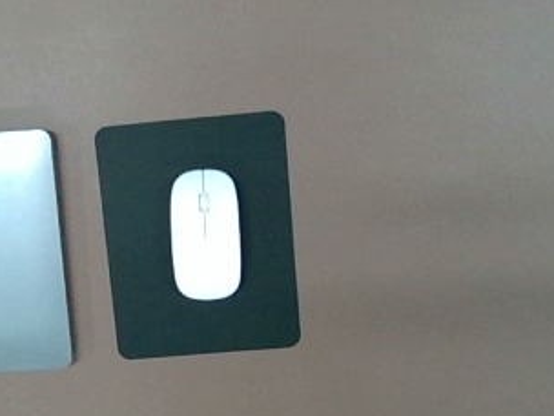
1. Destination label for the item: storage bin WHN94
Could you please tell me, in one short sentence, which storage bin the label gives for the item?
The label gives storage bin WHN94.
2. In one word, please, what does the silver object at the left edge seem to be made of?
Metal
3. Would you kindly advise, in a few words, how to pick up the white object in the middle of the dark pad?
Grip its sides gently.
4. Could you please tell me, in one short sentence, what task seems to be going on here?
It looks like a desk with a computer mouse on a pad is being viewed, perhaps before the mouse is picked up or moved.
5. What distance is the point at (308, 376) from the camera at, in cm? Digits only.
63.9
